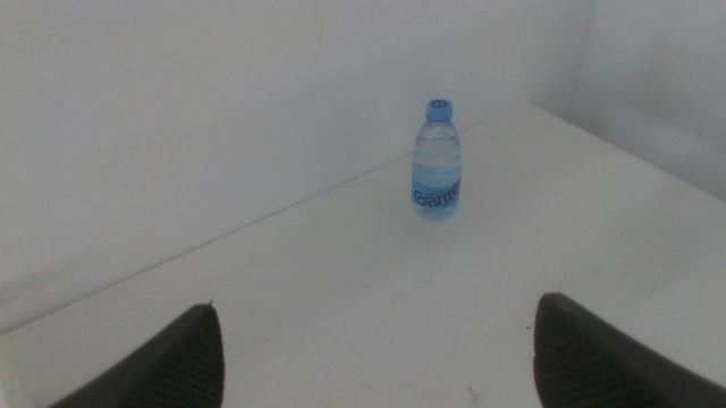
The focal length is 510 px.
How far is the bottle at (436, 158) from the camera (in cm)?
64.8
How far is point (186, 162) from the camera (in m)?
0.612
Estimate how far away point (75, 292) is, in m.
0.627
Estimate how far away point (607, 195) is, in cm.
71.3
